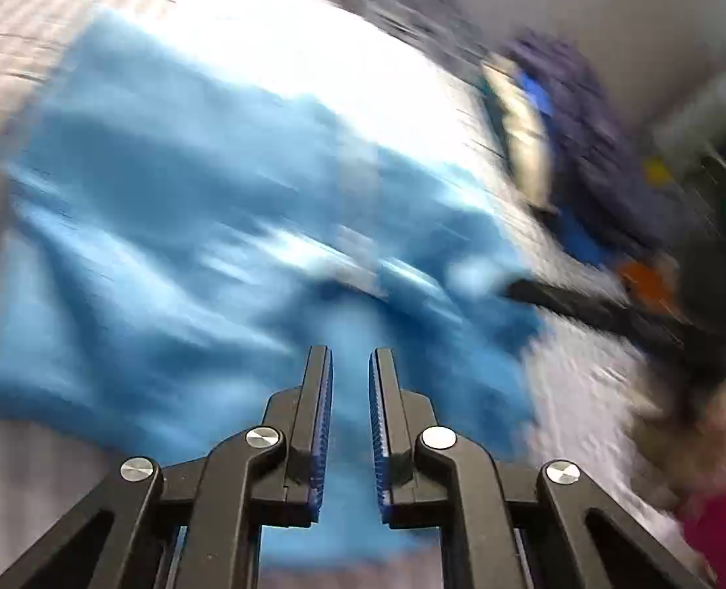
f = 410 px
So how far away from us is the surface at (78, 543) in this picture?
=> 1.9 inches.
how far away is the surface at (512, 124) from the camera in this shot
=> 19.9 inches.
What distance is the surface at (605, 155) from the camera at?
=> 15.1 inches.
Which would the camera see as farther away: the surface at (580, 342) or the surface at (169, 532)?
=> The surface at (580, 342).
Pick the nearer of the surface at (547, 111) and the surface at (427, 79).
=> The surface at (547, 111).
